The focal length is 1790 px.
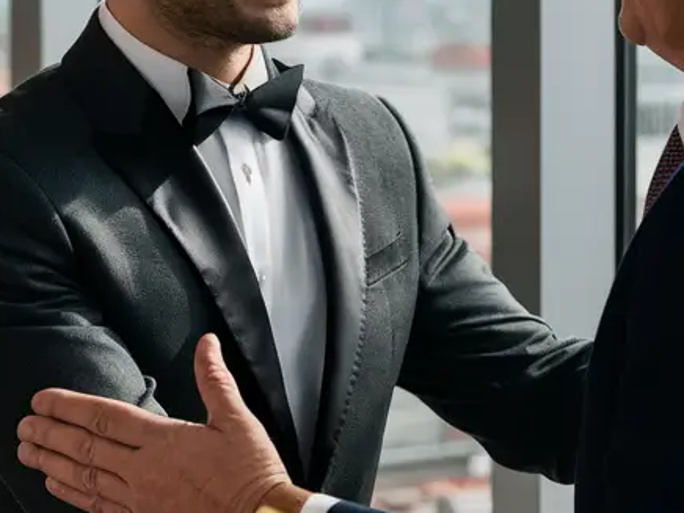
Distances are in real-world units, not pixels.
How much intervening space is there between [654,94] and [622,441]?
4.42 ft

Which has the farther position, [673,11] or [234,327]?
[234,327]

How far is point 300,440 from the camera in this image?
1.84 metres

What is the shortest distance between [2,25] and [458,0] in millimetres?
1737

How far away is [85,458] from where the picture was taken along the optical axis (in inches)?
62.9

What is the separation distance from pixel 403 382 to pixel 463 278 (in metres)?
0.14

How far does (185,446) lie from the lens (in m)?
1.53

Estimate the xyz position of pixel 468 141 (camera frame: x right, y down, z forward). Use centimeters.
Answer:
(19, -18, 276)

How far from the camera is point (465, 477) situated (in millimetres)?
2794

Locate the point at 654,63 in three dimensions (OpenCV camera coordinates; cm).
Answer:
(43, -27, 247)

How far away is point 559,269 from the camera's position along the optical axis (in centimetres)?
242

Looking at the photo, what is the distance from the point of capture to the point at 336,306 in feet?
6.17

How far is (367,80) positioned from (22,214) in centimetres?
134

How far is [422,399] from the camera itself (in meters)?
2.09

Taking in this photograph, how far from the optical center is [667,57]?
4.79 ft

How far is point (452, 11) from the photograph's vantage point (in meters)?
2.76

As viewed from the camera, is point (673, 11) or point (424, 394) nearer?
point (673, 11)

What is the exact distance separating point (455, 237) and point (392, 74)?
0.88 m

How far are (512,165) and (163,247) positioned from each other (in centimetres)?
74

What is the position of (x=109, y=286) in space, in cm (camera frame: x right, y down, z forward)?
(-23, 3, 177)
